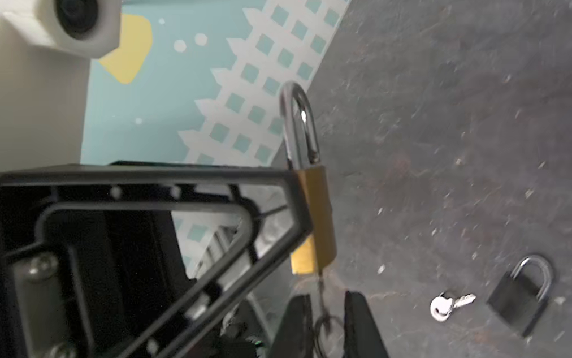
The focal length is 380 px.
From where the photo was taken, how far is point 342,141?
54.4 centimetres

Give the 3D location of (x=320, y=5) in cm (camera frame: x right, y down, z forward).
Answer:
(7.1, -33.2, 73.1)

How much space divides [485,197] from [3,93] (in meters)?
0.340

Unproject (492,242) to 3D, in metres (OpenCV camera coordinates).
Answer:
(0.175, 0.049, 0.316)

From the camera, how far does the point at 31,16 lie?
12.1 cm

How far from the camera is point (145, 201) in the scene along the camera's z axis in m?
0.105

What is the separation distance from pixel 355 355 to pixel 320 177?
43 millimetres

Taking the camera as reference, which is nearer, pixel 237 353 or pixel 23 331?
pixel 23 331

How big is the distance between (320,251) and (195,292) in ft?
0.105

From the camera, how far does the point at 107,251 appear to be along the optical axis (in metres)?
0.120

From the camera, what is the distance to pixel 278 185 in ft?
0.322

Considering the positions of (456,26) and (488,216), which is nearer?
(488,216)

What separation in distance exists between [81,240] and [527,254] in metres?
0.303

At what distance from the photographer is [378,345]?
8.0 centimetres

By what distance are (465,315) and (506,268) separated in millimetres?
50

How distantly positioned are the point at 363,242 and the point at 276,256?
0.364m

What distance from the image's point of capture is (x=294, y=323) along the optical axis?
8.8 centimetres

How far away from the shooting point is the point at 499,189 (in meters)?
0.322

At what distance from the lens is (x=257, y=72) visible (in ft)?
2.390

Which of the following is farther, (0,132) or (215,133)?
(215,133)

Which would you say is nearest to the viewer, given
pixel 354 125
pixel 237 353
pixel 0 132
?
pixel 0 132

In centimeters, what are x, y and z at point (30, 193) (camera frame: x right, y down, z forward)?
(-6.6, 0.2, 11.0)

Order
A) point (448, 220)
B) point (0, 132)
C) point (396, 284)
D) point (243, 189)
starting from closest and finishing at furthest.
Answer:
point (243, 189) < point (0, 132) < point (448, 220) < point (396, 284)
